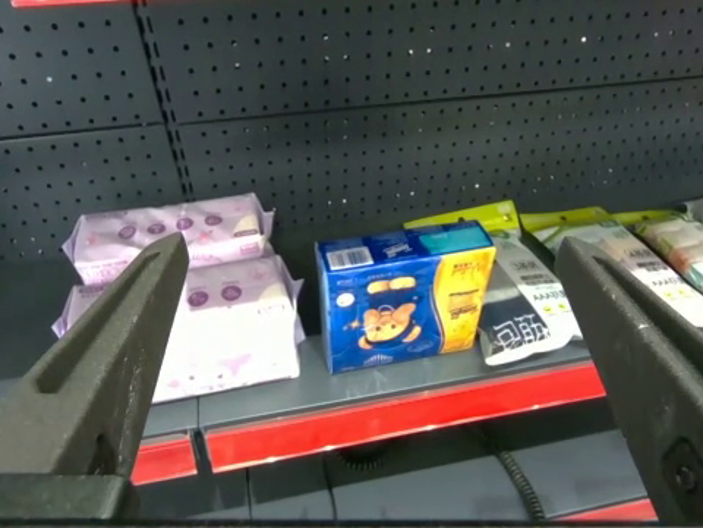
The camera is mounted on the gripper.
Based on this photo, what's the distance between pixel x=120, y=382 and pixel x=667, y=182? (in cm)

86.4 cm

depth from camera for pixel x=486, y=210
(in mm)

658 mm

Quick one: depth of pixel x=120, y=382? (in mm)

87 mm

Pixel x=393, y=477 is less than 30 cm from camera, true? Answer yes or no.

no

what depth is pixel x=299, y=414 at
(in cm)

47.4 cm

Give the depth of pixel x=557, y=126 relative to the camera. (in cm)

65.3 cm

